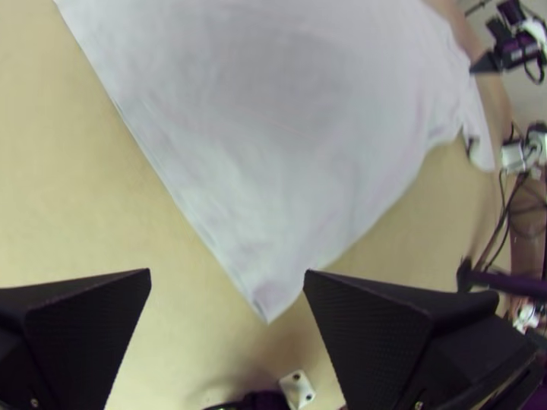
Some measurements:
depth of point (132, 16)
194 millimetres.

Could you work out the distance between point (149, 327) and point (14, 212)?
170 millimetres.

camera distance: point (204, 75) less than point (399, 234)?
Yes.

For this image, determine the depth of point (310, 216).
243 millimetres.

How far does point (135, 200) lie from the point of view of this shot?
194 millimetres.

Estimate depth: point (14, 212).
152 millimetres.

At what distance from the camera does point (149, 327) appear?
192 millimetres.

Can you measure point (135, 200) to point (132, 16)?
202 millimetres.

